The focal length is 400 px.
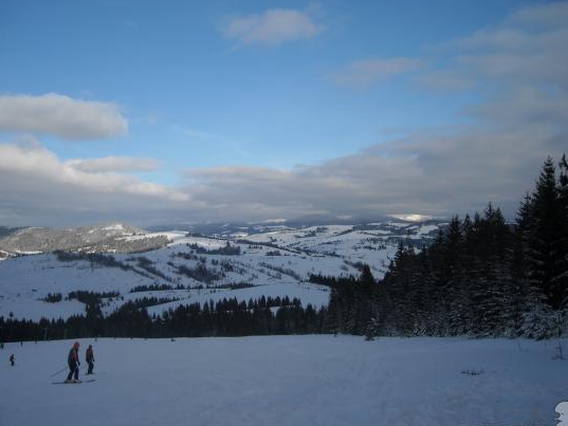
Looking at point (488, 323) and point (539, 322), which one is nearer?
point (539, 322)

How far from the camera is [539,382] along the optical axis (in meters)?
13.8

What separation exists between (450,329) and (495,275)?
1054 cm

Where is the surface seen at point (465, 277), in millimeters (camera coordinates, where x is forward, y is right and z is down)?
(45322, 20688, 7337)

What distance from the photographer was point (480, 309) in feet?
133

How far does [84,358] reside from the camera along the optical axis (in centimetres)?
4156

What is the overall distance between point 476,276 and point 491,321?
248 inches

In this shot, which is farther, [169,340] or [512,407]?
[169,340]

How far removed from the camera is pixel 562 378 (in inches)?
544

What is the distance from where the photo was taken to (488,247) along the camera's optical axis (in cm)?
4416

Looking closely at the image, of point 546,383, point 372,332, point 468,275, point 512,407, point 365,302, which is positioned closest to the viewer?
point 512,407

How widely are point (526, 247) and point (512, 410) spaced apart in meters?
27.3

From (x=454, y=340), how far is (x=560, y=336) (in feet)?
37.5

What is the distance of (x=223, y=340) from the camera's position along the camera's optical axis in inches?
2350

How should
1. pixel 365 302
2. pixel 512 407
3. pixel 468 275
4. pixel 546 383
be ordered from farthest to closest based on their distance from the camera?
pixel 365 302, pixel 468 275, pixel 546 383, pixel 512 407

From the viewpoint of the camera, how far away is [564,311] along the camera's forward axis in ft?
91.7

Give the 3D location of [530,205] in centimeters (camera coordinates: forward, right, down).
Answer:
(4147, 2564, -78)

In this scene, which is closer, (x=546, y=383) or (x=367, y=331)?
(x=546, y=383)

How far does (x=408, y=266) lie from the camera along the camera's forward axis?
60687 millimetres

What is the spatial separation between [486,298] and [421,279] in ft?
50.5

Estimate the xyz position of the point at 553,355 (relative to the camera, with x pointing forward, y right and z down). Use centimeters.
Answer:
(1935, 1305, 691)

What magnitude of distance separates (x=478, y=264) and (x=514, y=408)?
34.3 m

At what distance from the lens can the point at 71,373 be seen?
22164mm
